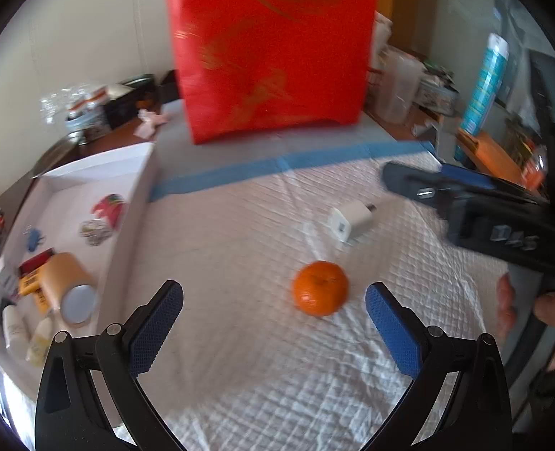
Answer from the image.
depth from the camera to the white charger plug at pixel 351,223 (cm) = 17.8
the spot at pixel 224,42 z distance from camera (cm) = 17.5
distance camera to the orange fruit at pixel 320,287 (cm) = 14.2
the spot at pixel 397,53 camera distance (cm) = 25.8
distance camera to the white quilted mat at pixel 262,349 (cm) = 13.9
